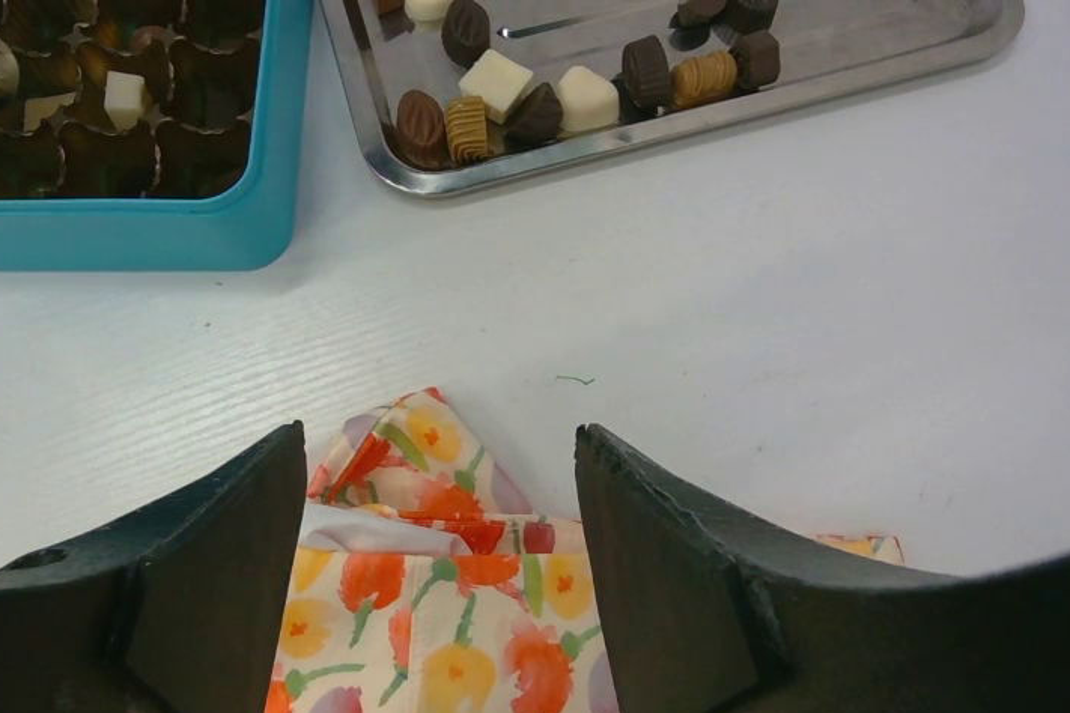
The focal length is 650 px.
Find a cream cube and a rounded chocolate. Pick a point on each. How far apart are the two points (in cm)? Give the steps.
Cream cube: at (498, 78), depth ≈ 31.5 cm
Rounded chocolate: at (464, 33), depth ≈ 32.9 cm
Offset in the image plane ≈ 3.4 cm
Depth offset = 32.9 − 31.5 = 1.4 cm
Straight-line distance = √(offset in the image plane² + depth offset²) = √(3.4² + 1.4²) = 3.7 cm
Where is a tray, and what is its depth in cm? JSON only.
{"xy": [858, 44], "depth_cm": 33.8}
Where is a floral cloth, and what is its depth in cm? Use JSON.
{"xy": [423, 638], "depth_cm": 24.2}
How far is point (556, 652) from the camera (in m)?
0.240
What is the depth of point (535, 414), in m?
0.289
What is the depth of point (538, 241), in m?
0.312
